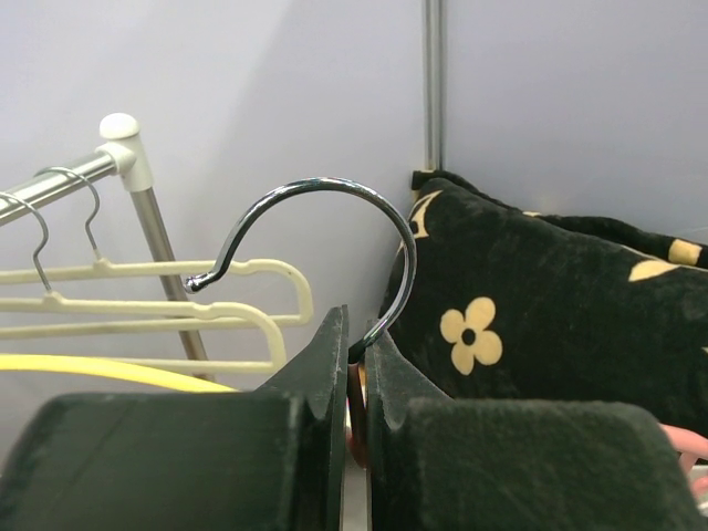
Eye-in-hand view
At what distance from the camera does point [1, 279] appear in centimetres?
35.6 centimetres
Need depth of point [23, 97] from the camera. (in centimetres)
44.1 centimetres
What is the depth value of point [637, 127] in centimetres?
59.1 centimetres
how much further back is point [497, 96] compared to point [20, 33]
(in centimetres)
30.2 centimetres
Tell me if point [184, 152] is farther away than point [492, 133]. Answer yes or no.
no
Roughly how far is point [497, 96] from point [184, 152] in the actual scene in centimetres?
50.8 centimetres
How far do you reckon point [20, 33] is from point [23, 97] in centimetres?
6.0 centimetres
